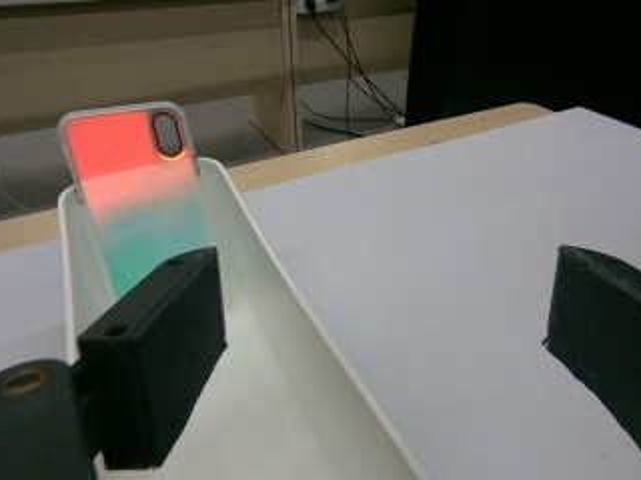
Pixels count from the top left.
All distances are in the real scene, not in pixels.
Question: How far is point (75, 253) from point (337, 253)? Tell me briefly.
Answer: Around 19.6 centimetres, point to point.

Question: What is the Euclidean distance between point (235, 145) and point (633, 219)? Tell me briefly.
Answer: Close to 192.1 centimetres.

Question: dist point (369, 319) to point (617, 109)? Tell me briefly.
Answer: Around 103.5 centimetres, point to point.

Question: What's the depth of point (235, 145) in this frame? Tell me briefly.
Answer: Estimated at 213.2 centimetres.

